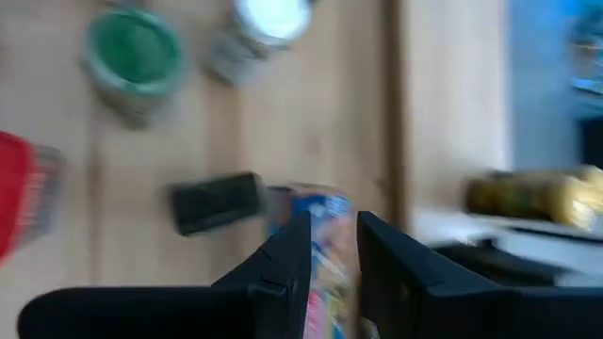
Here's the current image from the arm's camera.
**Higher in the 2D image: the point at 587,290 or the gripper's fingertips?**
the gripper's fingertips

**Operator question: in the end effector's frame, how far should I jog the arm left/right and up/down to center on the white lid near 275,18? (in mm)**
30 left and 78 up

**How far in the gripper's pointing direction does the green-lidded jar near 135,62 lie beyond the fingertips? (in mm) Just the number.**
64

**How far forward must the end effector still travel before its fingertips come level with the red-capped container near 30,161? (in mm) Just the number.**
49

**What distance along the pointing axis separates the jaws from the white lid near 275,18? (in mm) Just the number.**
114

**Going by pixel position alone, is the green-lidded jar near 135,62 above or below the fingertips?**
above

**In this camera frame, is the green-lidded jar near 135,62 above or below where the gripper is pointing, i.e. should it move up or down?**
up

